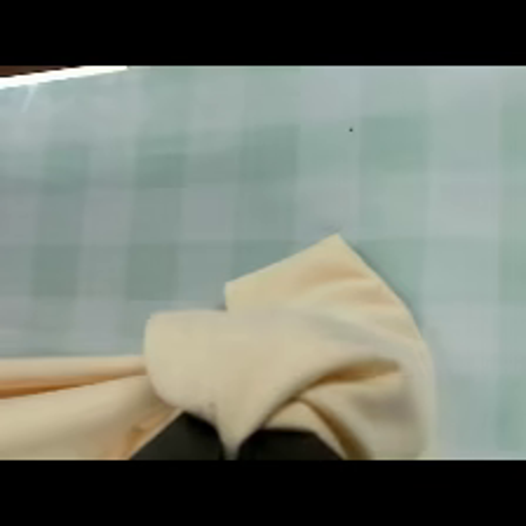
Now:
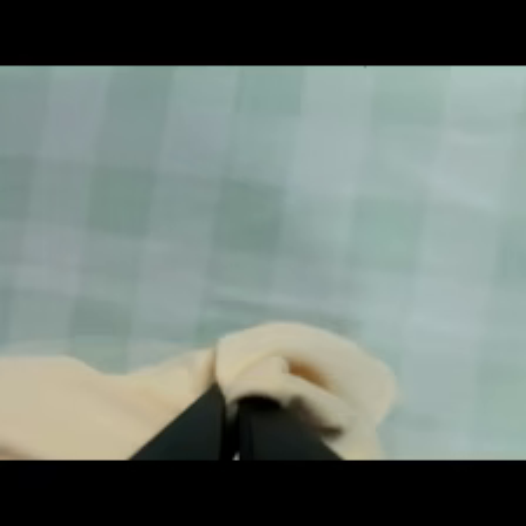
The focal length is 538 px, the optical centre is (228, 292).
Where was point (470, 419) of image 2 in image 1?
out of view
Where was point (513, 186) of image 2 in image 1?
out of view
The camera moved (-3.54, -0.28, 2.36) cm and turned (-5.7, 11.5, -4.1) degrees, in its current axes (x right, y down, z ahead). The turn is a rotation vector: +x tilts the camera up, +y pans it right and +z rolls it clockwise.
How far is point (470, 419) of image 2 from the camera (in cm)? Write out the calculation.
In image 1: out of view, so can't triangulate
Depth ~ 29.9 cm
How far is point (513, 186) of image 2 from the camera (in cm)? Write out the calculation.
In image 1: out of view, so can't triangulate
Depth ~ 29.8 cm
